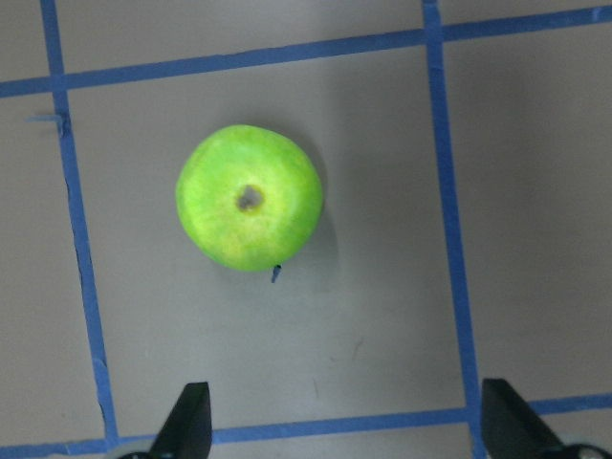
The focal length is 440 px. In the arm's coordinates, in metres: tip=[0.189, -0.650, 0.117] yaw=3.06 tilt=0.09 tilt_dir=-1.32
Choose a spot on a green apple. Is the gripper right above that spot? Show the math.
Green apple: at (250, 193)
Spot straight below the gripper: (335, 314)
Error right in the picture: about -0.041 m
Error up in the picture: about 0.075 m
Picture right, in the arm's axes = (cos(yaw), sin(yaw)) = (cos(3.06), sin(3.06)) = (-0.997, 0.082)
Picture up, in the arm's axes = (-sin(yaw), cos(yaw)) = (-0.082, -0.997)
Move = error right * picture right + error up * picture up = -0.041 * (-0.997, 0.082) + 0.075 * (-0.082, -0.997) = (0.035, -0.078) m
Goal = tip + move = (0.189, -0.650) + (0.035, -0.078) = (0.224, -0.728) m
Distance to move = sqrt(0.035^2 + (-0.078)^2) = 0.085 m
Lined up (within 0.02 m)? 0.085 >= 0.02, so no
